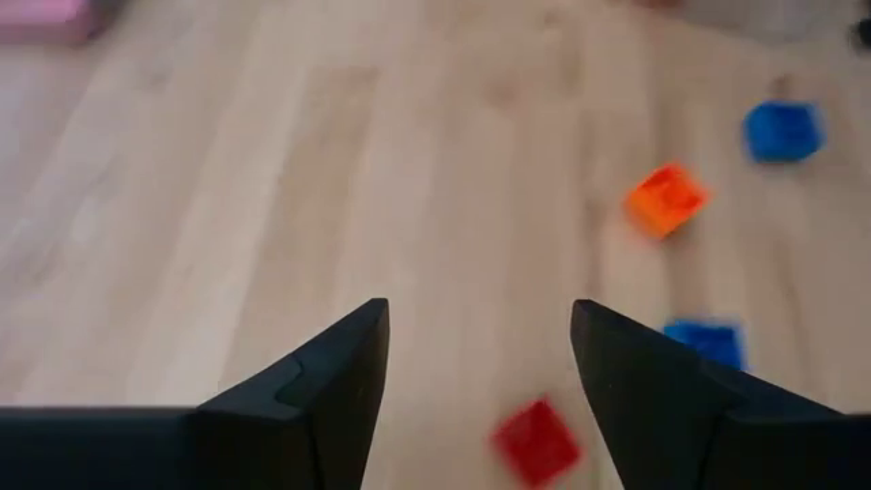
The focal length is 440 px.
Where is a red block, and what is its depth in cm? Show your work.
Pixel: (536, 443)
Opposite edges: (507, 466), (566, 424)
Size in the image = √((566 − 507)² + (466 − 424)²) = 72 px
Real size ≈ 3.3 cm
Distance from the camera = focal length × real size ÷ size in the image = 440 × 3.3 ÷ 72 = 20.2 cm
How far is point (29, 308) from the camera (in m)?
0.232
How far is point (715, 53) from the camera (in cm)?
32.7
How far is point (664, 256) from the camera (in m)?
0.260
